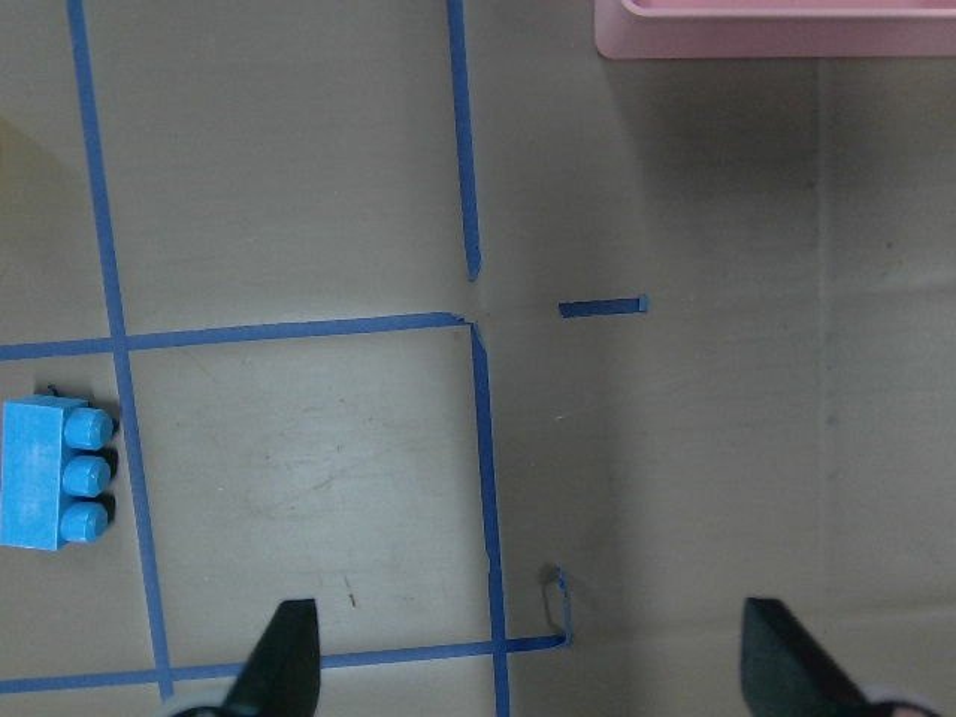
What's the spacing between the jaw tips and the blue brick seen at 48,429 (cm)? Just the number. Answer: 39.9
